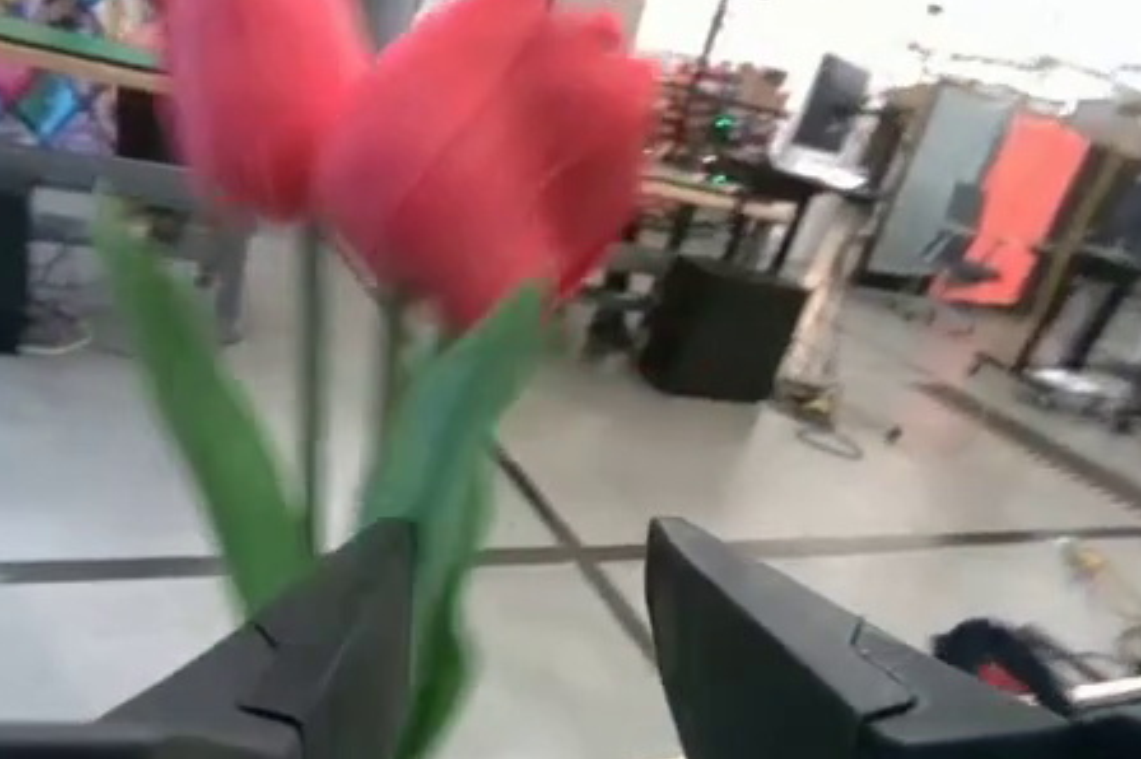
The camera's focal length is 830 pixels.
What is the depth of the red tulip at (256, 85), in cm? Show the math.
True size ≈ 2.4 cm
Edges: (171, 85), (350, 85)
Apparent size = 350 - 171 = 179 px
Distance from the camera = focal length × true size / apparent size = 830 × 2.4 / 179 = 11.1 cm
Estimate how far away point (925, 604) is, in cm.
253.6
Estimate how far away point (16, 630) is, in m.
1.53
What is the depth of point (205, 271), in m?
3.11
